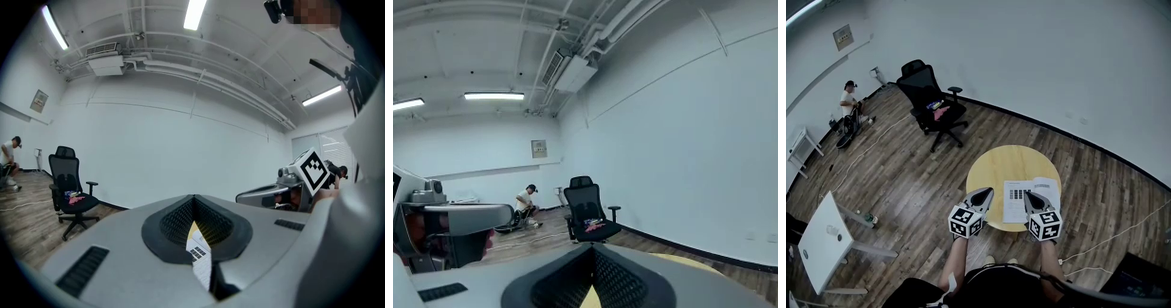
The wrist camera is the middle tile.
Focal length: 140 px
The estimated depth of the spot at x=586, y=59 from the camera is 87.9 in.
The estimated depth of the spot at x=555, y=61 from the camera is 86.9 in.
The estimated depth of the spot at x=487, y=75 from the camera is 105.0 in.
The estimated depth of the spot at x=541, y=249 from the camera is 71.9 in.
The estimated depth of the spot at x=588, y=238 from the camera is 50.3 in.
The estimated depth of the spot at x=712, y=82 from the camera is 41.8 in.
